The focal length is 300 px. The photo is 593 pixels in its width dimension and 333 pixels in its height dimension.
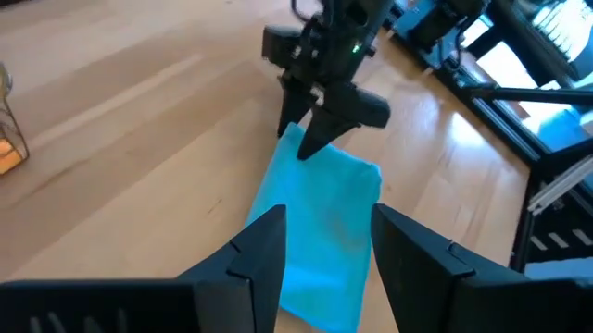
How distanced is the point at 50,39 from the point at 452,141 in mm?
605

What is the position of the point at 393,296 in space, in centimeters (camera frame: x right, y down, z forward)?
(2.5, 3.4, 7.9)

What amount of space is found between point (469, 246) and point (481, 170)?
16.1 cm

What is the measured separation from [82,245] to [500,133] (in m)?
0.71

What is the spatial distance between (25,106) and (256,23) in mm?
314

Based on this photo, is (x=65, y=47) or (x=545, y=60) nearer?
(x=65, y=47)

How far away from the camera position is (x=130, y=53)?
362 mm

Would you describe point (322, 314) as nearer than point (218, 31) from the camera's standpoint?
Yes

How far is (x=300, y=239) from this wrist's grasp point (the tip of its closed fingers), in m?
0.25

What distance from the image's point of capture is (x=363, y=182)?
40.5cm

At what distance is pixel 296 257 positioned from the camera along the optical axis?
0.34 metres

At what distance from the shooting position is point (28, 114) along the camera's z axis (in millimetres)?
293

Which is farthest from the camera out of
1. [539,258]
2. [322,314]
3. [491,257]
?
[539,258]

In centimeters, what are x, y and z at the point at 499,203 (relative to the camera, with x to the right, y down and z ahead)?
(35.9, 6.1, 53.2)

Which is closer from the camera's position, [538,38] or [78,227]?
[78,227]

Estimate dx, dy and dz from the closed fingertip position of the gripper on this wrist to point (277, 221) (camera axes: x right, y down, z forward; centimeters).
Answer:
(-1.7, -0.3, -2.0)

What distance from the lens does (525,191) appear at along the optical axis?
577 millimetres

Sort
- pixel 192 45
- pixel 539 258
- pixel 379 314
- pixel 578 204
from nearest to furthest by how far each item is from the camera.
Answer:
pixel 379 314 → pixel 192 45 → pixel 578 204 → pixel 539 258

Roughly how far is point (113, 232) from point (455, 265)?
0.31 m

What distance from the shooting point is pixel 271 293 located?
3.10 inches

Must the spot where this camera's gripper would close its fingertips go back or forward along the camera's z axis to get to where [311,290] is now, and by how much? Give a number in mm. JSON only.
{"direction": "forward", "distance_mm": 216}

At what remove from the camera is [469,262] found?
65mm

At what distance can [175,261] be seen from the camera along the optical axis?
295 mm

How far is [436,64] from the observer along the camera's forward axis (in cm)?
59.1

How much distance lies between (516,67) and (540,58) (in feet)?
0.19

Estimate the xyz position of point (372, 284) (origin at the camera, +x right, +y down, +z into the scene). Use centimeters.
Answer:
(9.2, 14.4, 37.1)

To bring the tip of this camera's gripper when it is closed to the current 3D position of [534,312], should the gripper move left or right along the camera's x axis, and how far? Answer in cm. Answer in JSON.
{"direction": "right", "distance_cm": 2.0}
